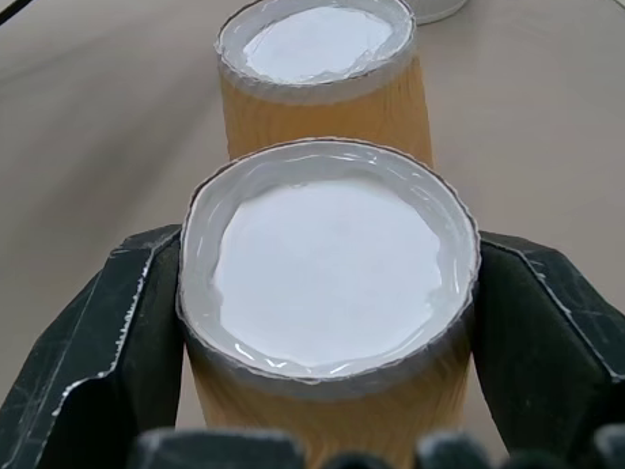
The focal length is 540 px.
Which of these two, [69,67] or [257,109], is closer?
[257,109]

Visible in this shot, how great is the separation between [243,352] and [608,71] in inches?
9.82

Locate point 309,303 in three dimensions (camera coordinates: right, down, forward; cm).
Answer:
(-0.1, 1.1, 8.4)

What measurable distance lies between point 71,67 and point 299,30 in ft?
0.738

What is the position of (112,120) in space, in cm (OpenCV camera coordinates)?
(-10.5, -6.0, 27.2)

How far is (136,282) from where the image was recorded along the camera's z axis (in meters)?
0.076

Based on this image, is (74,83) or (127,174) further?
(74,83)

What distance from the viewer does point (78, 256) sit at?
0.210 m

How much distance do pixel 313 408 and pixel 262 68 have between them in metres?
0.089

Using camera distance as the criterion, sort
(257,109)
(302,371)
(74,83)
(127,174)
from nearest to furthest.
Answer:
1. (302,371)
2. (257,109)
3. (127,174)
4. (74,83)

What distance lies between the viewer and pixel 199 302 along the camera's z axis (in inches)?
3.31

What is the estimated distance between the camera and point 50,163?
0.832ft

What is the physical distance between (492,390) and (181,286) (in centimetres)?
5.2

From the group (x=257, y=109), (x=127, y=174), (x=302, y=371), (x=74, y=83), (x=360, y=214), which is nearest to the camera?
(x=302, y=371)

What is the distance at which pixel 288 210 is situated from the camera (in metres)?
0.099

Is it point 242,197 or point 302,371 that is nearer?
point 302,371

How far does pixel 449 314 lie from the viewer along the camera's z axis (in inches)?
3.16

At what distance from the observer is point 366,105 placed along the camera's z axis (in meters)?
0.133

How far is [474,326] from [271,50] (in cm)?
8.9

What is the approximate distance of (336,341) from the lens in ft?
0.255

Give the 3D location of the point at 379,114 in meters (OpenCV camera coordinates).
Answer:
(0.017, -0.031, 0.138)

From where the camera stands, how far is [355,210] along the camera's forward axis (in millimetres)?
98
